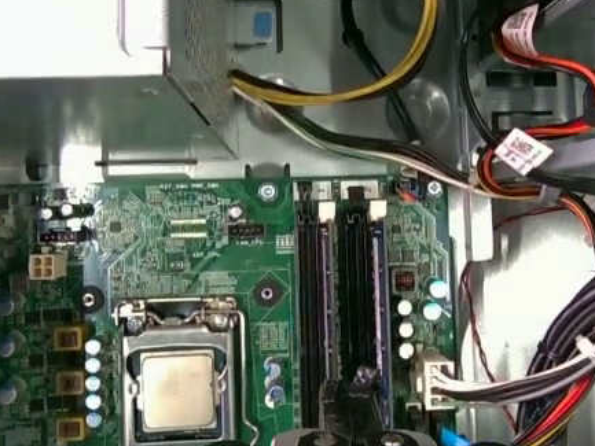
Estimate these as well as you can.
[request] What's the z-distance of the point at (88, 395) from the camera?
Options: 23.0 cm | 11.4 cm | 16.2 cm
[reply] 23.0 cm
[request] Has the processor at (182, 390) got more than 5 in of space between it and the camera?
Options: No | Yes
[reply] Yes
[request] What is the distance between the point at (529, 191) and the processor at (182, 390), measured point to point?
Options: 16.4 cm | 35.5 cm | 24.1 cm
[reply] 16.4 cm
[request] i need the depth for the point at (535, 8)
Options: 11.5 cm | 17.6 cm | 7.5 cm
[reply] 17.6 cm
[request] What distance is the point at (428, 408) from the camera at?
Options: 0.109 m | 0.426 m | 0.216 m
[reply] 0.216 m
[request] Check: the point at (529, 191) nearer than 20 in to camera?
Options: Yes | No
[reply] Yes
